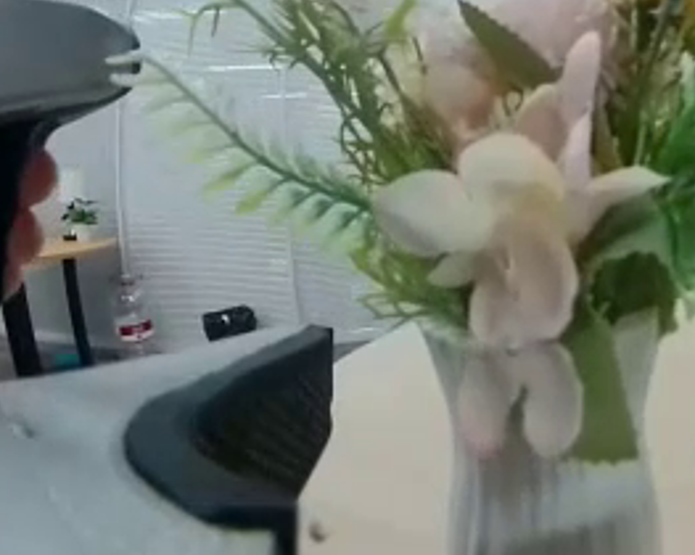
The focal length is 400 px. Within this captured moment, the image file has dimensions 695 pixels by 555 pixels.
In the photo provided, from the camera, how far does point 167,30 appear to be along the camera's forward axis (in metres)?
2.47

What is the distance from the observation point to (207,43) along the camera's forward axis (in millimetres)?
2434

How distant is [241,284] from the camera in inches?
116.37

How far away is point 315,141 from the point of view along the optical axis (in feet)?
8.15

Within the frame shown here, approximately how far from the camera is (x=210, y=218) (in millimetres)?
2822

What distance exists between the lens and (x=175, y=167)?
9.018 feet

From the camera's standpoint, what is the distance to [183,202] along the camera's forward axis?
2813 mm
